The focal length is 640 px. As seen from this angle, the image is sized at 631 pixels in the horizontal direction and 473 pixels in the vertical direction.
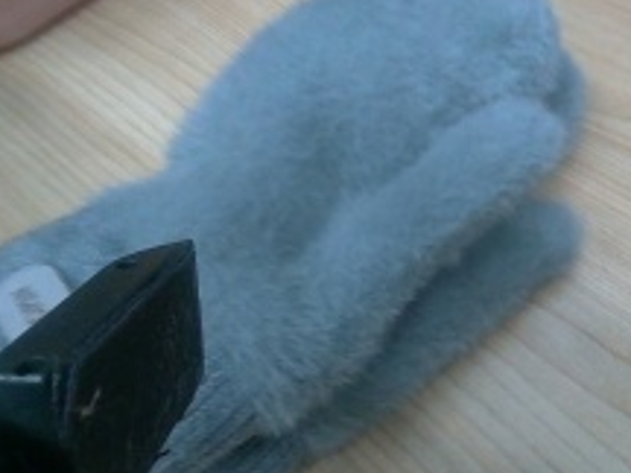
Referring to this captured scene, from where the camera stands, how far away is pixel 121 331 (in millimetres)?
78

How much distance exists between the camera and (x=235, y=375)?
0.147 m

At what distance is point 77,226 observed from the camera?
0.564 feet

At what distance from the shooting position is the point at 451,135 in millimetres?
172

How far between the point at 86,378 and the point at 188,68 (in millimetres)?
236

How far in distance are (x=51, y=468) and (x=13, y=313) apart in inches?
3.73

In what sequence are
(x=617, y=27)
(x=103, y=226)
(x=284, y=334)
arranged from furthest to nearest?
(x=617, y=27)
(x=103, y=226)
(x=284, y=334)

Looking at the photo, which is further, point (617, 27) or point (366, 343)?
point (617, 27)

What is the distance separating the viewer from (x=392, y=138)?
0.571 ft

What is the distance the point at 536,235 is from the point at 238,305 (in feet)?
0.323

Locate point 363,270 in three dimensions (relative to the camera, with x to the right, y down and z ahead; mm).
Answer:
(12, 8, 156)

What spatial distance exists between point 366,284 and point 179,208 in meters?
0.052

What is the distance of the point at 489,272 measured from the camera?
188 mm

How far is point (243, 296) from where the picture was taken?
155mm

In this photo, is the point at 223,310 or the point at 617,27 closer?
the point at 223,310

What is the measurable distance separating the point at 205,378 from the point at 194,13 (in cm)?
21.2

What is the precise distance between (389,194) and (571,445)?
91 millimetres

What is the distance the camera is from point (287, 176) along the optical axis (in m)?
0.169

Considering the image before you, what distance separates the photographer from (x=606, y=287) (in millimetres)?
200

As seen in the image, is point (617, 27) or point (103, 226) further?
point (617, 27)

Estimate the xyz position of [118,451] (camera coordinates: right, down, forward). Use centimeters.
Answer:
(-2.3, 2.5, 7.7)

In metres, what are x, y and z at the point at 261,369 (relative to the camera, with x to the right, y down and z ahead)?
(-0.012, 0.031, 0.147)

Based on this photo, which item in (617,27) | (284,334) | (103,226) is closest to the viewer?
(284,334)
